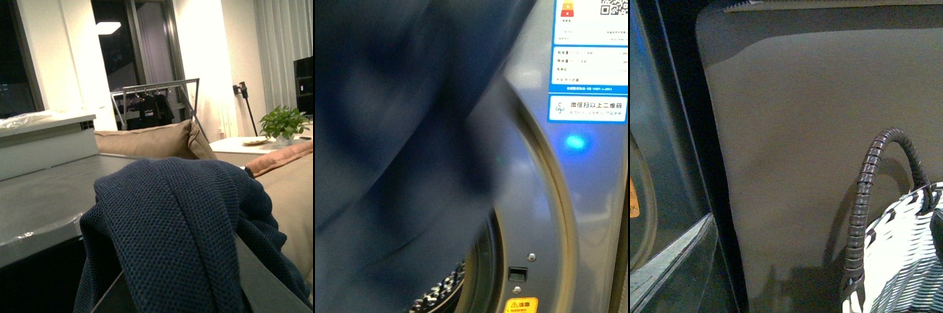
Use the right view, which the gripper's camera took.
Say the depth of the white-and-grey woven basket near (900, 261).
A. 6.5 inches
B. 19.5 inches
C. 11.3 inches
C. 11.3 inches
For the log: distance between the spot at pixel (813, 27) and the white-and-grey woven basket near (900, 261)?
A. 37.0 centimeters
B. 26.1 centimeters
B. 26.1 centimeters
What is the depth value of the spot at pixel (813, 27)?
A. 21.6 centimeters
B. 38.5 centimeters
A. 21.6 centimeters
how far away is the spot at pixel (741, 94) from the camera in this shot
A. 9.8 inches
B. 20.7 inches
A. 9.8 inches
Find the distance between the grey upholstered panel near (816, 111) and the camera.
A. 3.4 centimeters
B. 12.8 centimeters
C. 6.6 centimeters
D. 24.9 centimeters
D. 24.9 centimeters
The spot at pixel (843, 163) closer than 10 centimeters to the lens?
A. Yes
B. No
B. No
